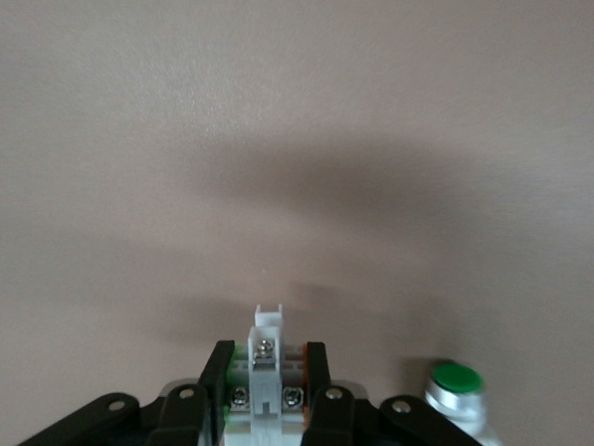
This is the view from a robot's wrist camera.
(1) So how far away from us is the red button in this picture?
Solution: Not in the image.
(2) Is point (415,143) out past 50 cm from the camera?
Solution: No.
(3) Give the pixel coordinates of the terminal block.
Solution: (265,387)
